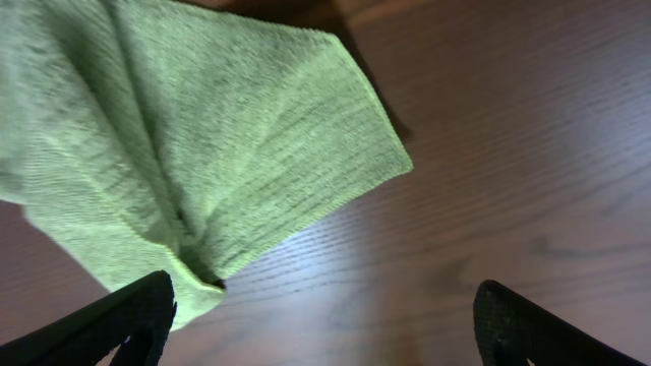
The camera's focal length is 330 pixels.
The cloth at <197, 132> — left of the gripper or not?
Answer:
yes
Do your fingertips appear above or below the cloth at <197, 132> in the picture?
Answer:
below
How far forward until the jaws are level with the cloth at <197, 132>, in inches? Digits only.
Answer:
3.8
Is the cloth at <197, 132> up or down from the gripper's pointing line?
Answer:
up
